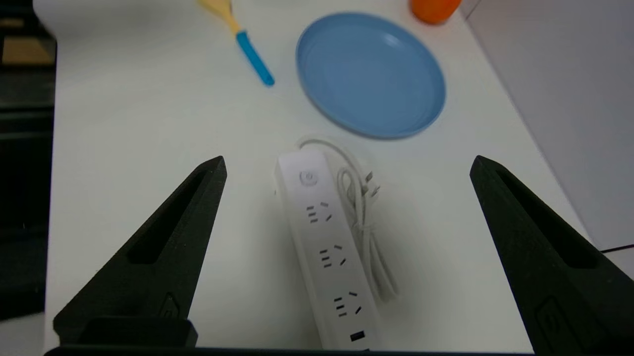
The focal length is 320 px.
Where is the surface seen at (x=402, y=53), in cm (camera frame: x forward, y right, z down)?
(45.7, 11.9, -18.1)

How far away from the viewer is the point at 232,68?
0.385 meters

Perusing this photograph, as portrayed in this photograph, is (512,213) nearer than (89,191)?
Yes

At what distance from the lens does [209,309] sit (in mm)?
273

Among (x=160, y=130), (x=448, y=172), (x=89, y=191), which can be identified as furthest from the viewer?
(x=448, y=172)

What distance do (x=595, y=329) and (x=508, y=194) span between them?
0.042 meters

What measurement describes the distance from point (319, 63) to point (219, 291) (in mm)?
294

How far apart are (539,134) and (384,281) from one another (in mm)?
325

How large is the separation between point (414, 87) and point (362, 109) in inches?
3.70

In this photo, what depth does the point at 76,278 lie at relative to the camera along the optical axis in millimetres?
258

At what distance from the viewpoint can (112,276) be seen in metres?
0.069

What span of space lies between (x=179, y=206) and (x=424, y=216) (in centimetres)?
31.8

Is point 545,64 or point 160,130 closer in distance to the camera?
point 160,130

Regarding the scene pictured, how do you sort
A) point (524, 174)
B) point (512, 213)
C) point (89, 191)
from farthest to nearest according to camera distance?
point (524, 174) > point (89, 191) > point (512, 213)

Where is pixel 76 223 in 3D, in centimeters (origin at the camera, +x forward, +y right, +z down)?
(27.5, -21.0, 3.8)

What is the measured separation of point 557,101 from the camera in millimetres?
421

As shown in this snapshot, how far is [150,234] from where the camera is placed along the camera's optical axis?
82mm

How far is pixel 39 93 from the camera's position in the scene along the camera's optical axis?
31.8 cm

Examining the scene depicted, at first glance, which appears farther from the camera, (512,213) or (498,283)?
(498,283)

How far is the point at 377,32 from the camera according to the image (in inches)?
17.95

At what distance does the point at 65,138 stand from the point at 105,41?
0.129 m

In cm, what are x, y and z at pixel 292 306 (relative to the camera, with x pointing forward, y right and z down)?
(29.1, -2.5, 11.5)

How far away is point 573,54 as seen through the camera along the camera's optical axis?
394 mm
